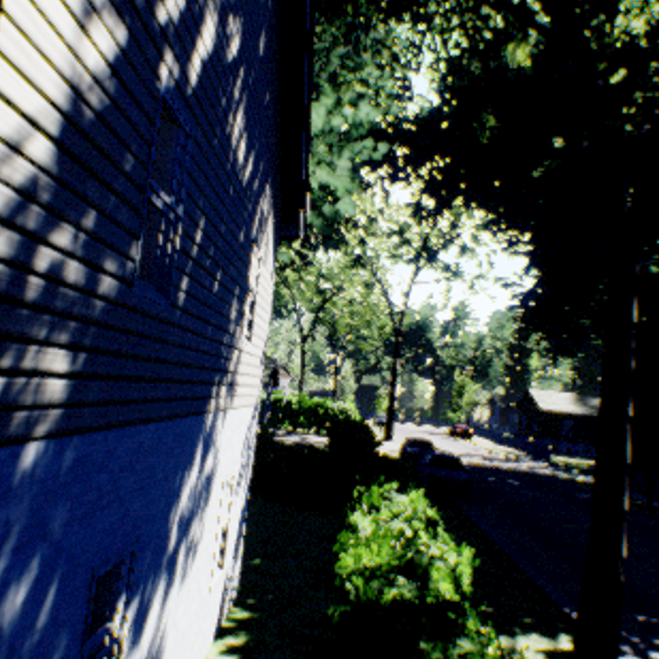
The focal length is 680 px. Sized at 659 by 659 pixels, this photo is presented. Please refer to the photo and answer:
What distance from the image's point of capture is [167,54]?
196 inches

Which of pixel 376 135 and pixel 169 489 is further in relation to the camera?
pixel 376 135

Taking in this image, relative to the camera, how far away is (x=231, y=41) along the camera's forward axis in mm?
7054

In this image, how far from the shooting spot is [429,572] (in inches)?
312

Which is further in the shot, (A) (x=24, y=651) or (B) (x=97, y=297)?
(B) (x=97, y=297)

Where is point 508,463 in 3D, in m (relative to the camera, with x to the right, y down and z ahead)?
(13.01, 9.96, 51.60)

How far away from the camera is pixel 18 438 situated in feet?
10.8

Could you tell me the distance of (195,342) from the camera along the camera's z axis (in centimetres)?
690

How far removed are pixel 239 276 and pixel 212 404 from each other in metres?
1.89

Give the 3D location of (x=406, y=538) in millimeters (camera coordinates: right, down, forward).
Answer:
(918, 2602, 8590)

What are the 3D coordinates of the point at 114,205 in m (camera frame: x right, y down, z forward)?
(-1.38, -0.78, 4.24)

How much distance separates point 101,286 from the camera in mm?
4165

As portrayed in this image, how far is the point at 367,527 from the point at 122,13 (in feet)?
23.0

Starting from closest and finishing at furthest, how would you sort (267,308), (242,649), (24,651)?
(24,651), (242,649), (267,308)

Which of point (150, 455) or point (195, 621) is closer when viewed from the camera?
point (150, 455)

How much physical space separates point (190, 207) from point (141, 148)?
4.96 ft

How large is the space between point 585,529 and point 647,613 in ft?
34.3

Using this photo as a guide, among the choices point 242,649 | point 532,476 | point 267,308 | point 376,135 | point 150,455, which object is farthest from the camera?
point 532,476

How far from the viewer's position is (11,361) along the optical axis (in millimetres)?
3136

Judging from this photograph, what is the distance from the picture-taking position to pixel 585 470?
55.1m

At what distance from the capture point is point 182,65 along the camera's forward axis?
17.7 ft

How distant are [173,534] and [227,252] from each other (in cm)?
324

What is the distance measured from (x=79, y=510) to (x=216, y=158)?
4.01 m
